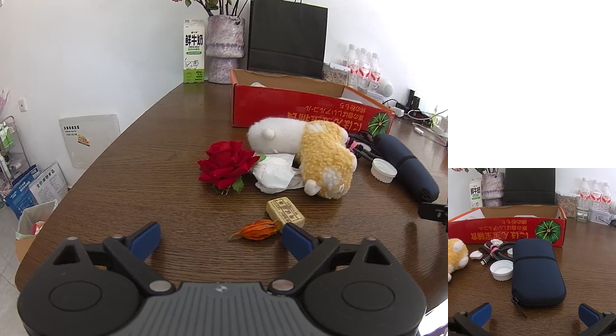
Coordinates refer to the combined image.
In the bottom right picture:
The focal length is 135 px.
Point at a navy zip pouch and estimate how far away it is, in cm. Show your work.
Location: (537, 272)
Edge pixels: (513, 272), (560, 273)
Apparent size = √((560 - 513)² + (273 - 272)²) = 47 px
Physical size ≈ 6.8 cm
Depth = focal length × physical size / apparent size = 135 × 6.8 / 47 = 19.5 cm
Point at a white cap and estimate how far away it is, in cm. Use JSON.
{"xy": [501, 271], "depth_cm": 21.2}
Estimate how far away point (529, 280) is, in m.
0.170
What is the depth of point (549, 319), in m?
0.159
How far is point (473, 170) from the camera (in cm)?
60.6
